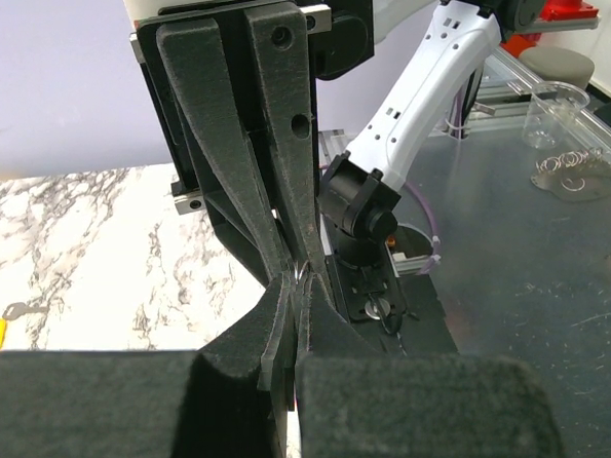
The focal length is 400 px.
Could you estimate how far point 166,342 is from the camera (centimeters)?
Approximately 46.4 centimeters.
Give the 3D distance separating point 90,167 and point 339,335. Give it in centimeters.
It's about 76.4 centimeters.
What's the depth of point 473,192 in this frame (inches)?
Maybe 24.9 inches.
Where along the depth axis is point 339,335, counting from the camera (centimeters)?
Looks like 8.7 centimeters.
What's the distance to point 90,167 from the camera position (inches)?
28.7 inches or so.
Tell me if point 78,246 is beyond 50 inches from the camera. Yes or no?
No
